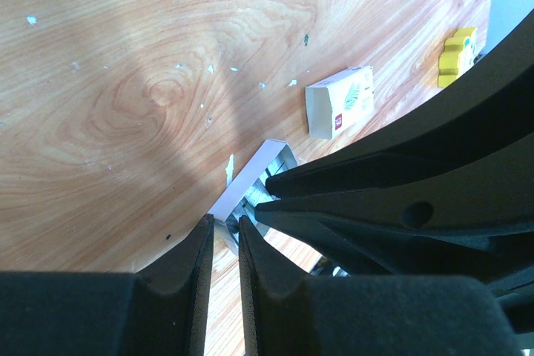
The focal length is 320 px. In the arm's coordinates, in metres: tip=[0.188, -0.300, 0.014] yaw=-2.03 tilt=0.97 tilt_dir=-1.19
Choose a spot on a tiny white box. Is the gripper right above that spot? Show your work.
Tiny white box: pixel (339, 96)
Where the gripper would land: (224, 221)
Error right in the image: about 0.080 m
Error up in the image: about 0.059 m
Image right, in the arm's axes = (cos(yaw), sin(yaw)) = (cos(-2.03), sin(-2.03)) = (-0.443, -0.896)
Image up, in the arm's axes = (-sin(yaw), cos(yaw)) = (0.896, -0.443)
Move = error right * image right + error up * image up = 0.080 * (-0.443, -0.896) + 0.059 * (0.896, -0.443) = (0.017, -0.098) m
Goal = tip + move = (0.188, -0.300) + (0.017, -0.098) = (0.205, -0.398) m
Distance to move = sqrt(0.017^2 + (-0.098)^2) = 0.099 m
Lined up (within 0.02 m)? 0.099 >= 0.02, so no
